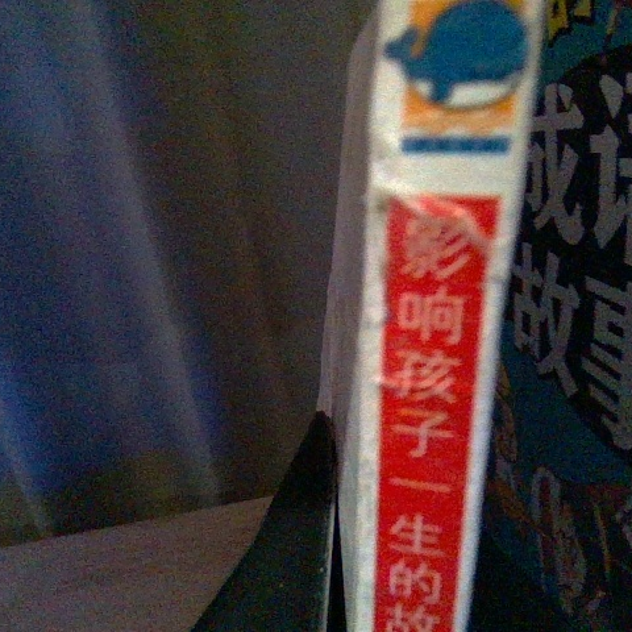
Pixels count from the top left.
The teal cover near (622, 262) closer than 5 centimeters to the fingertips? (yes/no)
no
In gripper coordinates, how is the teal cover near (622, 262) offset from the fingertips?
right: 6.0 centimeters, up: 2.4 centimeters and forward: 2.8 centimeters
